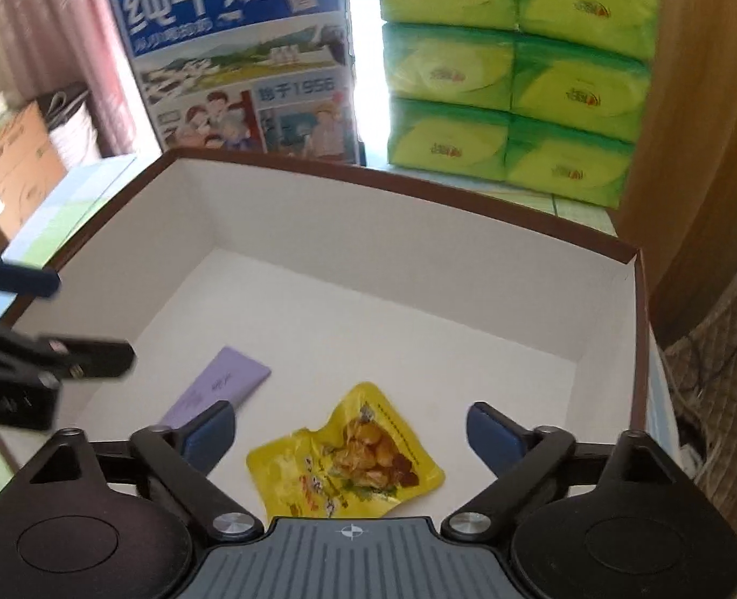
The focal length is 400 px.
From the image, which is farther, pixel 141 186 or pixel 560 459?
pixel 141 186

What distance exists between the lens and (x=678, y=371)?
23.98 inches

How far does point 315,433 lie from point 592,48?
1.271 feet

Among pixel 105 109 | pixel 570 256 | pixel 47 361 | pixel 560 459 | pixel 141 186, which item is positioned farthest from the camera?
pixel 105 109

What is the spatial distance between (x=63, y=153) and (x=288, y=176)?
1361 millimetres

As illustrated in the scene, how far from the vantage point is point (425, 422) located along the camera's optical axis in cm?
25.5

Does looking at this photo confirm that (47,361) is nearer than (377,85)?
Yes

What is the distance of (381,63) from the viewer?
0.359 m

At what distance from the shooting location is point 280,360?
0.292 metres

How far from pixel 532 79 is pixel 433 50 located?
0.097 metres

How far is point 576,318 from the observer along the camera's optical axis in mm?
238

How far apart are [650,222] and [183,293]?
669mm

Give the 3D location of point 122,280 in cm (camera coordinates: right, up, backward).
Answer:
(-19.5, 1.6, -27.7)

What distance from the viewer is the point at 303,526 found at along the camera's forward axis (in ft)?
0.182

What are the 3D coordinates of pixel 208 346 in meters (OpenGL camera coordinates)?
(-0.128, -0.037, -0.303)

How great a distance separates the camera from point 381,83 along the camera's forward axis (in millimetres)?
377

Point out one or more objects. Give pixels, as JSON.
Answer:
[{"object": "cardboard boxes", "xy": [13, 169]}]

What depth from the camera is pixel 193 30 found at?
29.1cm
